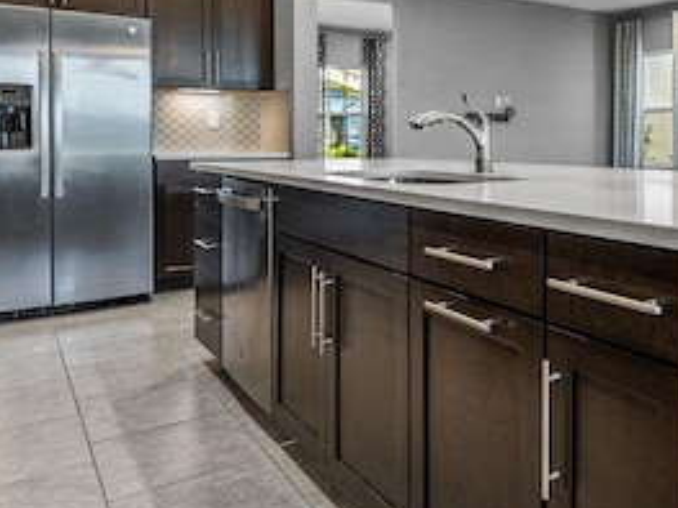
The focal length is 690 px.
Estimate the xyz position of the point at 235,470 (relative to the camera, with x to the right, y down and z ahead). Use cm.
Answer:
(-28, 66, 248)

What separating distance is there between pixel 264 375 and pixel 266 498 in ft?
1.55

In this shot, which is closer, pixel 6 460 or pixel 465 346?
pixel 465 346

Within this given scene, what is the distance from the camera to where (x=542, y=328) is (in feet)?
3.87

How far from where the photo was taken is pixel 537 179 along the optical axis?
2.03 metres

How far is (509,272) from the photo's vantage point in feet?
4.11

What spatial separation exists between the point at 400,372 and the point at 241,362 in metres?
1.33

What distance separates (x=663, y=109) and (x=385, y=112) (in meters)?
3.88

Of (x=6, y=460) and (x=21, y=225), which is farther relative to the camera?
(x=21, y=225)

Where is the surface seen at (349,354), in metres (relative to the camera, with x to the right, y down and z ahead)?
(0.05, 0.26, 1.95)

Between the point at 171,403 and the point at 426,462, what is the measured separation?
172 cm

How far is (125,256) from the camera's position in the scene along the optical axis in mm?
4838

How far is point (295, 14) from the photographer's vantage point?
16.1ft

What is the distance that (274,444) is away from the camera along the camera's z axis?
8.63ft

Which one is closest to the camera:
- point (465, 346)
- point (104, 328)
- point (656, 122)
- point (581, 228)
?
point (581, 228)

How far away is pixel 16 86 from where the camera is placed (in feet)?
14.5

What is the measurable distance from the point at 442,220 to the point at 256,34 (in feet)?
13.3

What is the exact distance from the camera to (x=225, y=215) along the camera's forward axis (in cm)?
295

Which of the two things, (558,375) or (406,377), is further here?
(406,377)

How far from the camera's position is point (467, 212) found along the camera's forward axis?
136 cm

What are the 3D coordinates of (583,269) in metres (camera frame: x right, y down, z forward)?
(0.40, 0.03, 1.07)

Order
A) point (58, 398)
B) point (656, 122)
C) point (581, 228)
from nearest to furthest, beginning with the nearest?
point (581, 228) < point (58, 398) < point (656, 122)

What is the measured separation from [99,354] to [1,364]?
0.40 m
